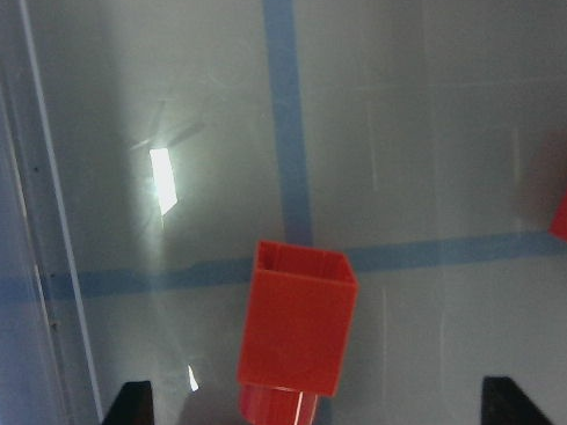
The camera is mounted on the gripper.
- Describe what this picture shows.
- A red block and a shiny red rounded object sit close together on a grey surface with blue lines, with part of another red object at the right edge and dark gripper tips at the bottom corners.
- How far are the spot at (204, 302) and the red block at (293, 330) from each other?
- The spot at (204, 302) and the red block at (293, 330) sit about 4.5 cm from each other.
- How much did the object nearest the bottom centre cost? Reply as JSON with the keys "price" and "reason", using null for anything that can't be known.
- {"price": null, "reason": "The photo doesn't show what the object cost, so I can't tell."}
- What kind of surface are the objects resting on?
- They are on a smooth, shiny grey surface marked with crossing blue lines.
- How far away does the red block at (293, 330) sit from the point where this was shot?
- The z-distance from the camera to the red block at (293, 330) is 16.6 cm.
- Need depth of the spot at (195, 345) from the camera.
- The camera is separated from the spot at (195, 345) by 20.1 cm.
